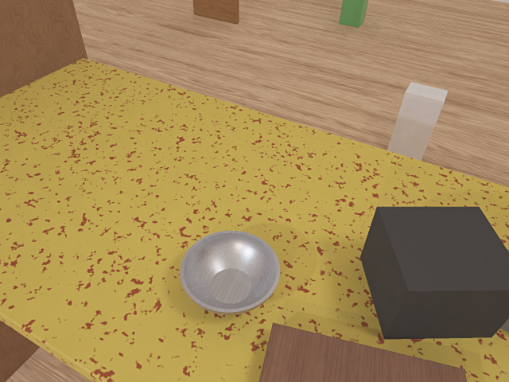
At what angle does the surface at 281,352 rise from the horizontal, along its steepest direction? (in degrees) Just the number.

0

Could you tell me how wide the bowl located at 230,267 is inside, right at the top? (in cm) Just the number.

10.9

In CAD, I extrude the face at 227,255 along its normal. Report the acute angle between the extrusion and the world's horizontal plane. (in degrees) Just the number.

48

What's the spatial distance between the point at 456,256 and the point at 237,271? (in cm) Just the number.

25.1

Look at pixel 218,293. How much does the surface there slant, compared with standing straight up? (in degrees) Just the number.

90

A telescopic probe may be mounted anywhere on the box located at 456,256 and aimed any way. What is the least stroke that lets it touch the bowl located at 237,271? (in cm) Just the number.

11.3

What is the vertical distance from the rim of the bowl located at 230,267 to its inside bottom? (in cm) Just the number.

3.5

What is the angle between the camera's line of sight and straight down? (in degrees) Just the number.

48

